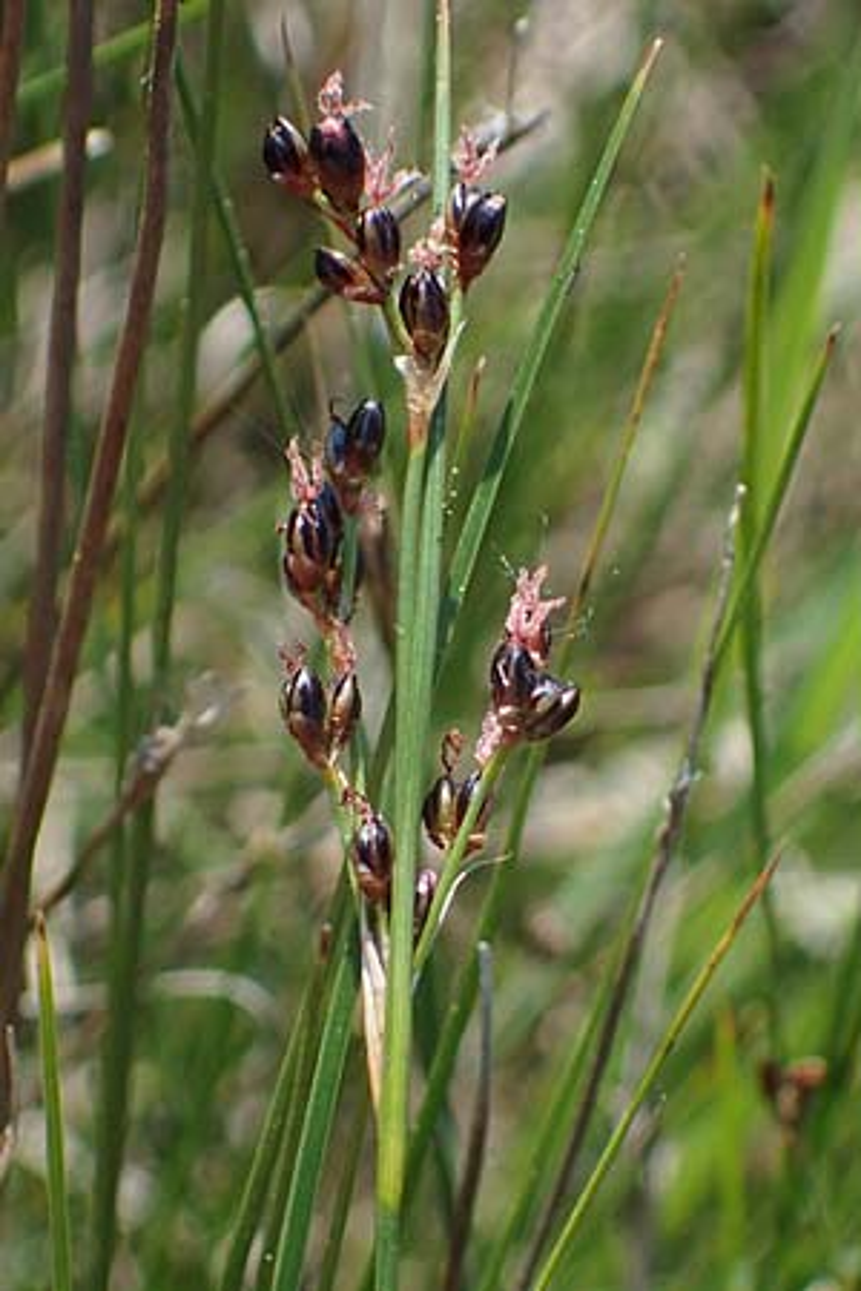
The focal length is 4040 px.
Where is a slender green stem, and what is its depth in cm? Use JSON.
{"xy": [411, 735], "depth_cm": 12.9}
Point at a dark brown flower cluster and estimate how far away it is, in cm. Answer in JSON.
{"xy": [331, 612], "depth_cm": 13.2}
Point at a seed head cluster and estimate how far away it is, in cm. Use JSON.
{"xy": [351, 469], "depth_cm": 13.4}
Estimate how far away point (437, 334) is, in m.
0.132
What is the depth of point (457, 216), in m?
0.133
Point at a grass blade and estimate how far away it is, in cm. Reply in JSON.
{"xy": [747, 543], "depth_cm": 18.1}
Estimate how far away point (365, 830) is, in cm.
12.8
